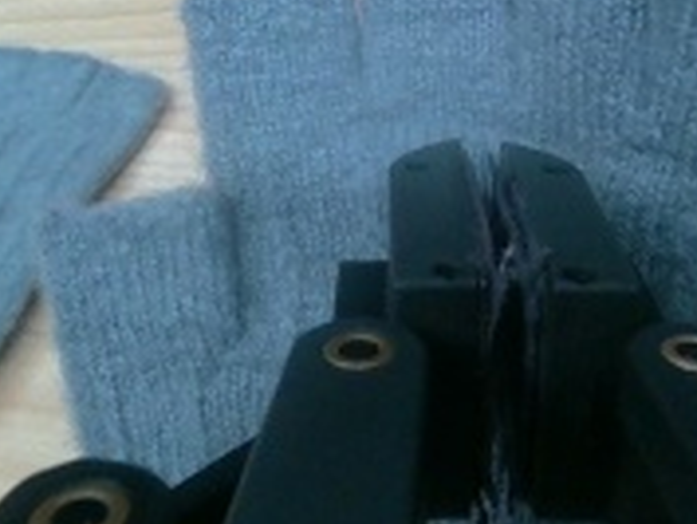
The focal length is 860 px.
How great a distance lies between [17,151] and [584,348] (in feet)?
0.679

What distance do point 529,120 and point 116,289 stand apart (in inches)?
2.10

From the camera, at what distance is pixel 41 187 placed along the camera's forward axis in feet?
0.767

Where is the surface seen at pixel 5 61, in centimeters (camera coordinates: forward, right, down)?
(26.2, -10.4, -6.2)

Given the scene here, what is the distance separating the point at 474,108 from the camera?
10.3cm

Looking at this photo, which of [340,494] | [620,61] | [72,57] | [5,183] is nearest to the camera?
[340,494]

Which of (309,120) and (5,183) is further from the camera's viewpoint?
(5,183)

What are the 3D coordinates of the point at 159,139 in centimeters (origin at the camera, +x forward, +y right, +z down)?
(24.8, -5.4, -3.6)

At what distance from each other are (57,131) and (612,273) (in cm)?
20.4

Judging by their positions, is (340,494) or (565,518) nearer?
(340,494)

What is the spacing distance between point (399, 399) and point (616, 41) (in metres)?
0.056

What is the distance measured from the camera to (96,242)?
0.338 ft

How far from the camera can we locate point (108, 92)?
248 millimetres

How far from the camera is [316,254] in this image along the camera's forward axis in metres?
0.103

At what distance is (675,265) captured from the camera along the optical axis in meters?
0.093

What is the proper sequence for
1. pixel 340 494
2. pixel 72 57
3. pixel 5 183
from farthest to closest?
1. pixel 72 57
2. pixel 5 183
3. pixel 340 494

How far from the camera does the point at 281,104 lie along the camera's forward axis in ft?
0.346

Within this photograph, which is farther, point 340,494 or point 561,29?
point 561,29

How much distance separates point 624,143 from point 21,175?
0.186 meters

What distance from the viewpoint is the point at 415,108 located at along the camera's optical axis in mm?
104

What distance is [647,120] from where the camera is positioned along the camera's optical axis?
95 millimetres

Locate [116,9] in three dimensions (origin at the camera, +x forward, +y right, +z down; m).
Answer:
(0.279, -0.076, -0.083)

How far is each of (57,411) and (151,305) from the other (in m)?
0.122
